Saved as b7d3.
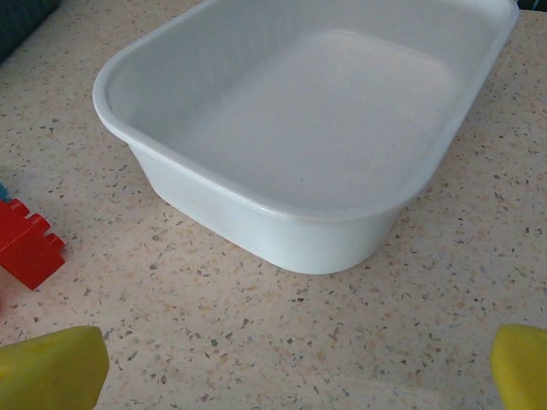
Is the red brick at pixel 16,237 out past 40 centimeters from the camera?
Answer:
No
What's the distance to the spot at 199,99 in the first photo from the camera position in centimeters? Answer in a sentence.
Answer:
The spot at 199,99 in the first photo is at a depth of 25.1 centimeters.
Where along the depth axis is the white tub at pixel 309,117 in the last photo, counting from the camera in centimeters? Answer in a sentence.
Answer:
The depth of the white tub at pixel 309,117 in the last photo is 26.2 centimeters.
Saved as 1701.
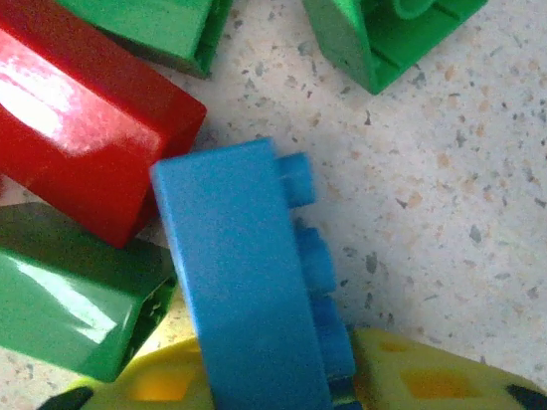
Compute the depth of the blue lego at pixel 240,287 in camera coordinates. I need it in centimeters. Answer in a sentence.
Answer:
Measured from the camera, the blue lego at pixel 240,287 is 6.0 centimeters away.
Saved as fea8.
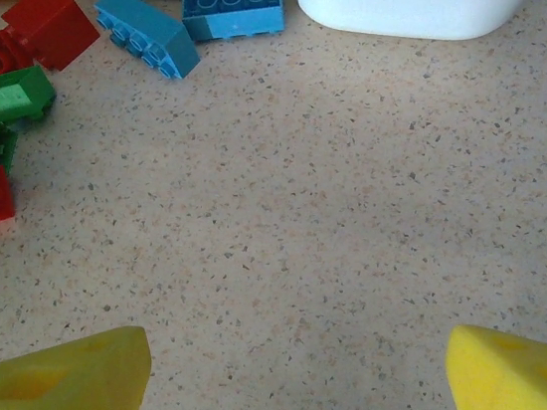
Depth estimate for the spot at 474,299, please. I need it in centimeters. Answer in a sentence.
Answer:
The spot at 474,299 sits 18.8 centimeters from the camera.
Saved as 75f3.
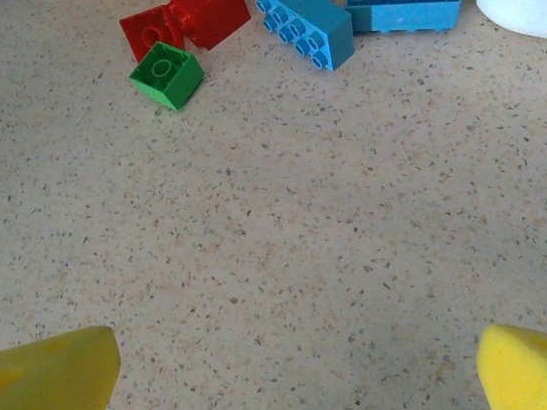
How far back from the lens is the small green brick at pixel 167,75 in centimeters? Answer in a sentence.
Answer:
The camera sees the small green brick at pixel 167,75 at a depth of 24.0 centimeters.
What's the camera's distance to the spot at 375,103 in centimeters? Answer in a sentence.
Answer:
Along the camera's viewing axis, the spot at 375,103 is 22.3 centimeters out.
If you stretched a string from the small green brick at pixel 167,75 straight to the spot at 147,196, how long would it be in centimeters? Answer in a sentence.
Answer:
The small green brick at pixel 167,75 and the spot at 147,196 sit about 7.5 centimeters from each other.
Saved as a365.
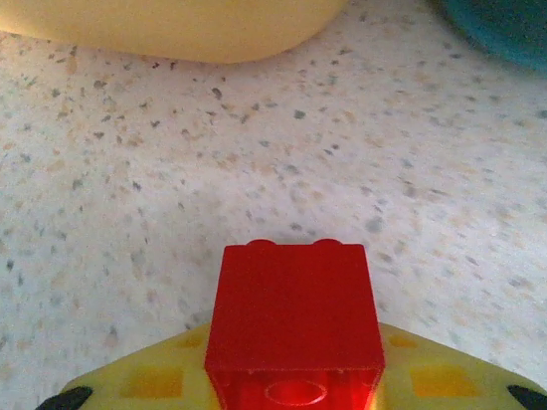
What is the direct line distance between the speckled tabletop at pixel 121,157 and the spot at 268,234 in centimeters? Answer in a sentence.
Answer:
Measured in 3D, the distance from the speckled tabletop at pixel 121,157 to the spot at 268,234 is 4.8 centimeters.
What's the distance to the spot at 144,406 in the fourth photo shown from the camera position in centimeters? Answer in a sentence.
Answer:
In camera coordinates, the spot at 144,406 in the fourth photo shown has a depth of 19.7 centimeters.
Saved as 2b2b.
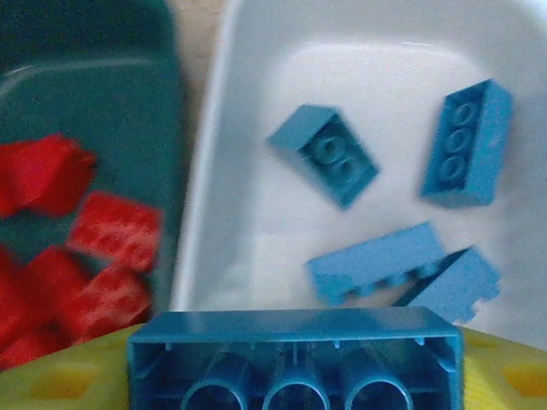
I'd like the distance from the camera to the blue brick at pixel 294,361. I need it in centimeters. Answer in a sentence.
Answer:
The blue brick at pixel 294,361 appears at a camera distance of 7.4 centimeters.
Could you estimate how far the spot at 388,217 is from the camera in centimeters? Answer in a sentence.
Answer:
From the viewpoint of this photo, the spot at 388,217 is 21.5 centimeters away.
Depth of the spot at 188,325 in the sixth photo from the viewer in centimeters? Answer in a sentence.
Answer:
The image puts the spot at 188,325 in the sixth photo at a depth of 7.7 centimeters.
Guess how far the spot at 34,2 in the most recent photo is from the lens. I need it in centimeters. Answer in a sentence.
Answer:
From the lens, the spot at 34,2 in the most recent photo is about 21.8 centimeters away.
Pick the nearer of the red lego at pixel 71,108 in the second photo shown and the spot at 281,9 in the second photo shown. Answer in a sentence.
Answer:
Checking the red lego at pixel 71,108 in the second photo shown against the spot at 281,9 in the second photo shown, the one with less depth is the red lego at pixel 71,108 in the second photo shown.
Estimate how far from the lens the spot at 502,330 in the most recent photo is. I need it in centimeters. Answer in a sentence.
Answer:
The spot at 502,330 in the most recent photo is at a depth of 18.6 centimeters.
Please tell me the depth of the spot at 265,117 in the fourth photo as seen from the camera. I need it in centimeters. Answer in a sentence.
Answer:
From the lens, the spot at 265,117 in the fourth photo is about 23.9 centimeters away.
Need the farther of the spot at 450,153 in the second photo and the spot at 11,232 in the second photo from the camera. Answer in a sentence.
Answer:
Comparing the spot at 450,153 in the second photo with the spot at 11,232 in the second photo, the object at greater depth is the spot at 450,153 in the second photo.
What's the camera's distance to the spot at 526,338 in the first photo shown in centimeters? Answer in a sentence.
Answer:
Measured from the camera, the spot at 526,338 in the first photo shown is 7.8 centimeters away.
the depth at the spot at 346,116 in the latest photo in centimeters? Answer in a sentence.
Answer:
Along the camera's viewing axis, the spot at 346,116 in the latest photo is 22.9 centimeters out.
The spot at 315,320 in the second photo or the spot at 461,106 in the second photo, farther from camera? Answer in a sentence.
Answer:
Of the spot at 315,320 in the second photo and the spot at 461,106 in the second photo, the one farther from the camera is the spot at 461,106 in the second photo.
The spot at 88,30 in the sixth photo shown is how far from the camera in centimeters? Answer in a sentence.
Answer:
Judging by eye, the spot at 88,30 in the sixth photo shown is 23.3 centimeters from the camera.
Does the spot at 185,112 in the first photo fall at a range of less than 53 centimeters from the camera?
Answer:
Yes
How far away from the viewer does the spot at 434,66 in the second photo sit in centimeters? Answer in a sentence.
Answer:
From where the picture was taken, the spot at 434,66 in the second photo is about 8.9 centimeters away.
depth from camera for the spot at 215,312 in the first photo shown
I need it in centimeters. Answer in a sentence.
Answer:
The image puts the spot at 215,312 in the first photo shown at a depth of 18.1 centimeters.
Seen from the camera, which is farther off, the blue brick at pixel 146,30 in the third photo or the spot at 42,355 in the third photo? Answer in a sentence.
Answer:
Of the blue brick at pixel 146,30 in the third photo and the spot at 42,355 in the third photo, the camera is farther from the blue brick at pixel 146,30 in the third photo.
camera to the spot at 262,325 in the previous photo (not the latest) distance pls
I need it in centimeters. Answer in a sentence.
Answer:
Judging by eye, the spot at 262,325 in the previous photo (not the latest) is 7.3 centimeters from the camera.
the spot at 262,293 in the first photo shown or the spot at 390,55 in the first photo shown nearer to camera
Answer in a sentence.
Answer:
Of the spot at 262,293 in the first photo shown and the spot at 390,55 in the first photo shown, the one in front from the camera's view is the spot at 262,293 in the first photo shown.
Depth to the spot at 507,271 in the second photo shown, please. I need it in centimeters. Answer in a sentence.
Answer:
From the lens, the spot at 507,271 in the second photo shown is about 9.3 centimeters away.
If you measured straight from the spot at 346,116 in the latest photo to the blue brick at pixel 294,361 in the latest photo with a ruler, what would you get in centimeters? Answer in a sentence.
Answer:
The real-world distance between the spot at 346,116 in the latest photo and the blue brick at pixel 294,361 in the latest photo is approximately 18.0 centimeters.
